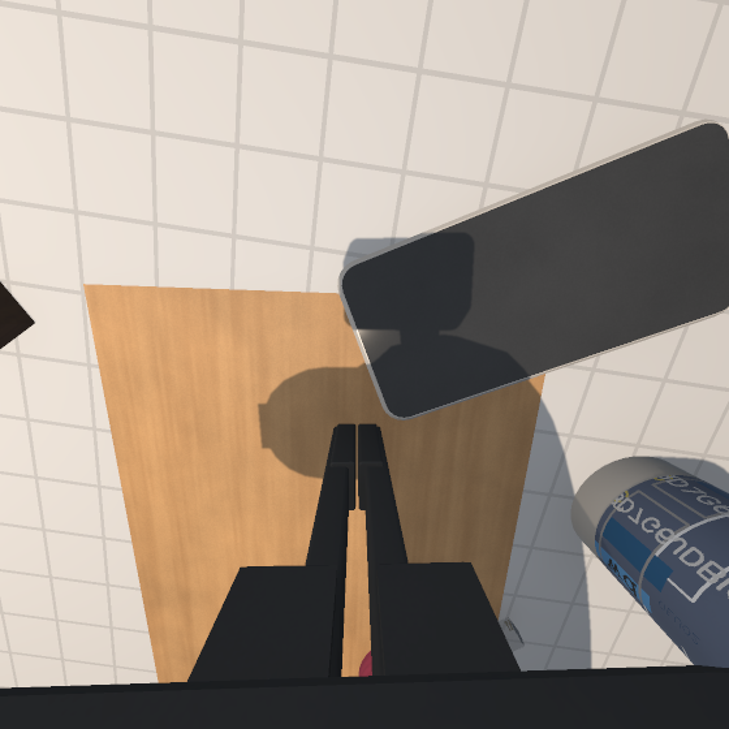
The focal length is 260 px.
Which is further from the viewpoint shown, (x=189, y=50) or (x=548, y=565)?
(x=548, y=565)

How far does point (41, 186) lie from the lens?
0.107 metres

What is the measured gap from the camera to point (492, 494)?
131 millimetres

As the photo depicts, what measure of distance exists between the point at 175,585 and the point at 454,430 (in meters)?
0.178

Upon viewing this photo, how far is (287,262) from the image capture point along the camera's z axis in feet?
0.366

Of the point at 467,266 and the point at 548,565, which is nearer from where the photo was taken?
the point at 467,266

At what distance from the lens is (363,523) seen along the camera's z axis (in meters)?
0.137

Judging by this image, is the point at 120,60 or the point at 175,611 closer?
the point at 120,60

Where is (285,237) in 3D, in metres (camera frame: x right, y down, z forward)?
(-0.033, -0.053, 0.110)

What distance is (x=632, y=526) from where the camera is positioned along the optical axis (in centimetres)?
10.6

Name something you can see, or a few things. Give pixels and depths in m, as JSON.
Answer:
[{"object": "phone", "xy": [547, 275], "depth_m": 0.101}]

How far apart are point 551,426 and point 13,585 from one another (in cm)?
31.2

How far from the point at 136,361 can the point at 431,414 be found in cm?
13.8

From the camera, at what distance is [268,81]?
0.321 feet

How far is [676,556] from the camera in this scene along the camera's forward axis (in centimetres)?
9.2

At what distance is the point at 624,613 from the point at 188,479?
0.251 metres

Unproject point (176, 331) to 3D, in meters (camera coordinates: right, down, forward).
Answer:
(-0.084, -0.015, 0.117)

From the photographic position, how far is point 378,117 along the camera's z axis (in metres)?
0.100
